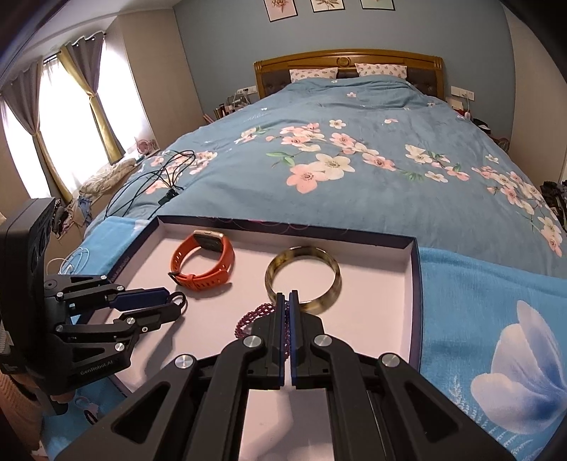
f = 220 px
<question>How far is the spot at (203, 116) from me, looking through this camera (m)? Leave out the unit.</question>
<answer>2.357</answer>
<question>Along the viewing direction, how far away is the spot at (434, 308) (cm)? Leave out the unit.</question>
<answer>13.3</answer>
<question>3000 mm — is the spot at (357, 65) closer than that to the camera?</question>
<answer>Yes.</answer>
